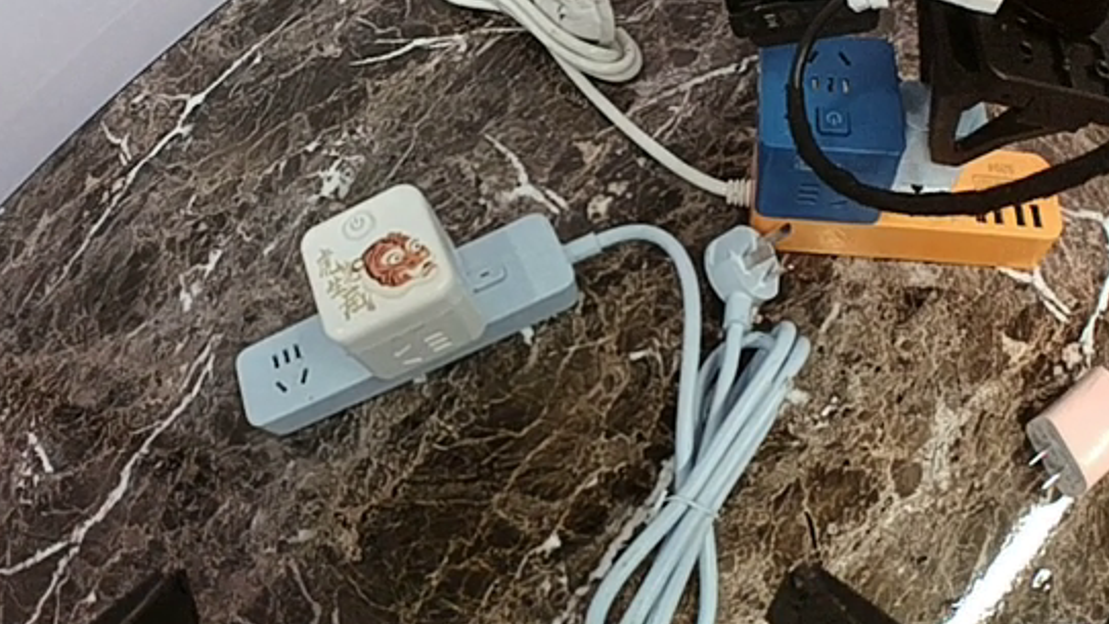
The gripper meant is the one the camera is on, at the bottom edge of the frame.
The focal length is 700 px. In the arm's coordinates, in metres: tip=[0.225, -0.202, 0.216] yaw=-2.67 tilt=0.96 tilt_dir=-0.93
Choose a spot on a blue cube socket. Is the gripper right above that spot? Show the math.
Blue cube socket: at (854, 97)
Where the gripper would land: (597, 612)
Error right in the picture ≈ 0.123 m
Error up in the picture ≈ 0.173 m
Picture right, in the arm's axes = (cos(yaw), sin(yaw)) = (cos(-2.67), sin(-2.67)) = (-0.891, -0.454)
Picture up, in the arm's axes = (-sin(yaw), cos(yaw)) = (0.454, -0.891)
Move = error right × picture right + error up × picture up = 0.123 × (-0.891, -0.454) + 0.173 × (0.454, -0.891) = (-0.031, -0.210) m
New position = tip + move = (0.225, -0.202) + (-0.031, -0.210) = (0.194, -0.412) m
Length of the move = √((-0.031)² + (-0.210)²) = 0.212 m
Lined up (within 0.02 m)? 0.212 ≥ 0.02, so no
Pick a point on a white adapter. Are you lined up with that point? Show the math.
White adapter: at (395, 297)
Where the gripper would land: (597, 612)
Error right in the picture ≈ -0.065 m
Error up in the picture ≈ 0.117 m
Picture right, in the arm's axes = (cos(yaw), sin(yaw)) = (cos(-2.67), sin(-2.67)) = (-0.891, -0.454)
Picture up, in the arm's axes = (-sin(yaw), cos(yaw)) = (0.454, -0.891)
Move = error right × picture right + error up × picture up = -0.065 × (-0.891, -0.454) + 0.117 × (0.454, -0.891) = (0.111, -0.075) m
New position = tip + move = (0.225, -0.202) + (0.111, -0.075) = (0.336, -0.277) m
Length of the move = √(0.111² + (-0.075)²) = 0.134 m
Lined up (within 0.02 m)? 0.134 ≥ 0.02, so no
